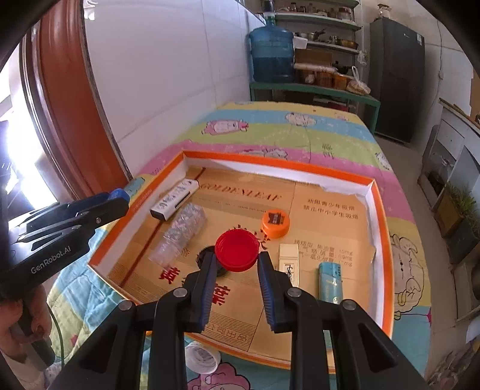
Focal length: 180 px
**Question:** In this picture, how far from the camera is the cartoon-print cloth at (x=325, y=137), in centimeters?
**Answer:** roughly 35.8 centimeters

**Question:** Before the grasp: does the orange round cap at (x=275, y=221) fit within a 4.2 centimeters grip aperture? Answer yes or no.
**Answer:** yes

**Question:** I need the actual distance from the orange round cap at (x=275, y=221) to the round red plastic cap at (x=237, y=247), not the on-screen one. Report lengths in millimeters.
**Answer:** roughly 74 millimeters

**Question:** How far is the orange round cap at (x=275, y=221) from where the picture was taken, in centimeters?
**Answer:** roughly 18.8 centimeters

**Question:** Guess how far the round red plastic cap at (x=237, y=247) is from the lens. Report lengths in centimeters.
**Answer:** roughly 12.7 centimeters

